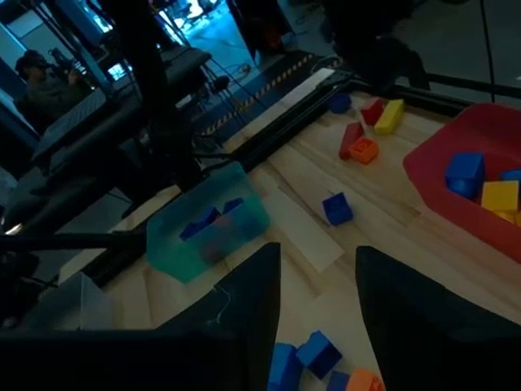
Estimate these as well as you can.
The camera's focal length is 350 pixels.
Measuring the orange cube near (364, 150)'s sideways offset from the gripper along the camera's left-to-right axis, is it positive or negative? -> positive
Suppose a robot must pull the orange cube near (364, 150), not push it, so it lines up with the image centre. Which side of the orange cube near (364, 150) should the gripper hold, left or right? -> left
